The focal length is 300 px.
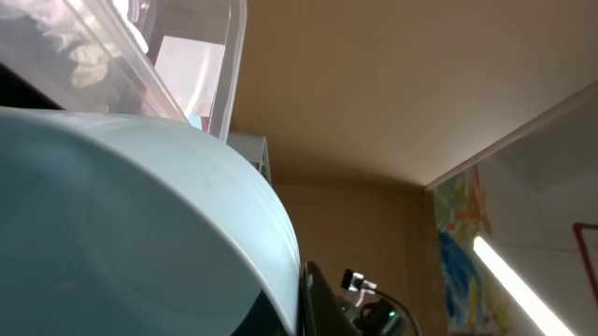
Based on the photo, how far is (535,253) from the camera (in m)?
1.56

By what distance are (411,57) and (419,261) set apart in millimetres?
851

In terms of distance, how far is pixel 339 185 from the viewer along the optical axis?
1.22 metres

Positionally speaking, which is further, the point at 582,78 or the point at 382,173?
the point at 382,173

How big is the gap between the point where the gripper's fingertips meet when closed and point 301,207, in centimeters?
115.7

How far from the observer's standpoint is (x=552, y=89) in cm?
64.5

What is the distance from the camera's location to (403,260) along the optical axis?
116.4 centimetres

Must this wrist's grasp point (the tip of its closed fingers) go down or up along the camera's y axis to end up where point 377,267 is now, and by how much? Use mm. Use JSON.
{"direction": "down", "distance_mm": 344}

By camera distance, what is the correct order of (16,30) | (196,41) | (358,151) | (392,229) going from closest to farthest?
(16,30)
(196,41)
(358,151)
(392,229)

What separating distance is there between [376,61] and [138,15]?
0.44 meters

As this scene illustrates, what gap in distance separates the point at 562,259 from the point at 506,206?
1.077ft

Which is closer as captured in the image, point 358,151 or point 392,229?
point 358,151

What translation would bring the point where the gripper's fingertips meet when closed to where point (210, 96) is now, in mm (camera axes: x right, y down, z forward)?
(-78, -98, 176)

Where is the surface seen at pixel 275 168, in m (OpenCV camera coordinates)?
(-0.089, -0.001, 1.107)

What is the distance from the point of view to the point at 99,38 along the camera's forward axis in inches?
4.43

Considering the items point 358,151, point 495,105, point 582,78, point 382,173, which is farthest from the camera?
point 382,173

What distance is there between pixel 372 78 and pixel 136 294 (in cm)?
61.1

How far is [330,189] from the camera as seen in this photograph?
1258 millimetres

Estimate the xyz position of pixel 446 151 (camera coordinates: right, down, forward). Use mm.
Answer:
(459, -54, 946)

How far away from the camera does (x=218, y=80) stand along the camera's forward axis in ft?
0.91

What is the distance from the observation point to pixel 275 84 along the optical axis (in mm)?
681

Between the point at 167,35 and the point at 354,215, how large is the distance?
105.0 cm

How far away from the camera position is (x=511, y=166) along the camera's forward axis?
5.345ft

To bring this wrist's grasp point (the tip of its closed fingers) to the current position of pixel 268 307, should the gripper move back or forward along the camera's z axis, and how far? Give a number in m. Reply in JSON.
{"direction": "back", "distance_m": 0.031}

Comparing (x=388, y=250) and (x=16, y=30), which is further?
(x=388, y=250)

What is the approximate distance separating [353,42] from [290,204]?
31.71 inches

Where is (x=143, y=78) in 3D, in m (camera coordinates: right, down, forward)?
(-0.068, -0.039, 0.131)
